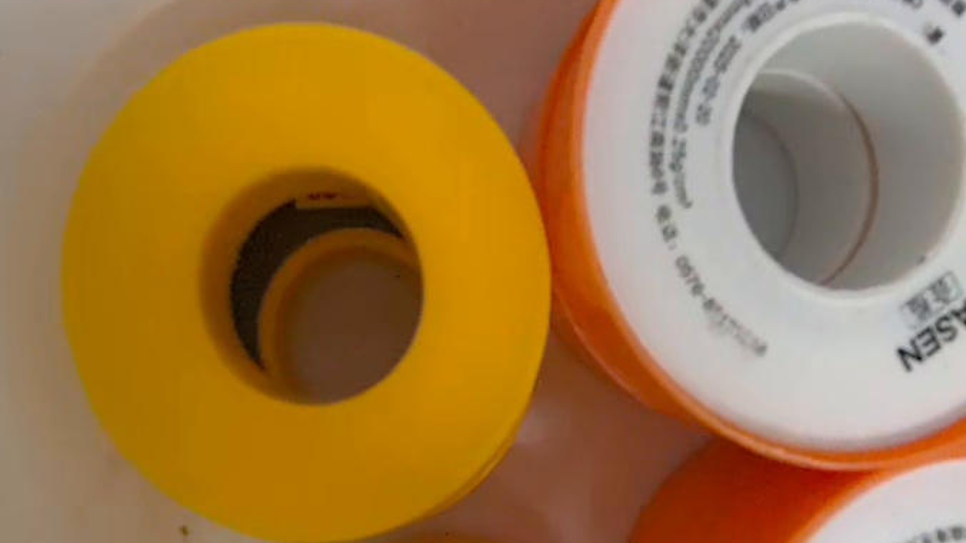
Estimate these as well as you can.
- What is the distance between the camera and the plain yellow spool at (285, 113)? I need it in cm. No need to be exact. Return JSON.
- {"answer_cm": 11}
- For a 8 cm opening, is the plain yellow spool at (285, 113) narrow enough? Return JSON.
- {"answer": true}
